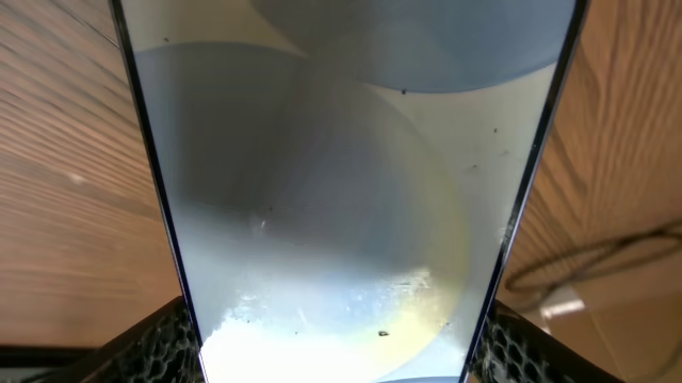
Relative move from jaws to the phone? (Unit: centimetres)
Estimate: 0.2 cm to the right, 5.6 cm up and 0.5 cm back.
